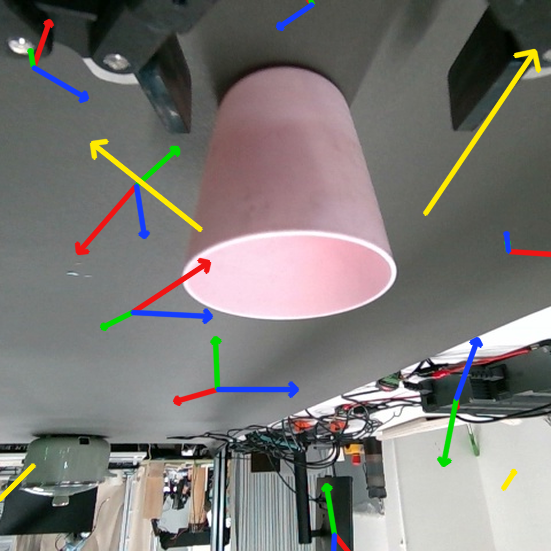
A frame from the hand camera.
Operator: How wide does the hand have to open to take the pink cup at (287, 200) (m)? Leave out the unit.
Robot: 0.066
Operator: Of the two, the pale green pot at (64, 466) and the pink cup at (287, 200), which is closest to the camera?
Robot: pink cup
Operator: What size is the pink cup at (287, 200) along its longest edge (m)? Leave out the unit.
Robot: 0.101
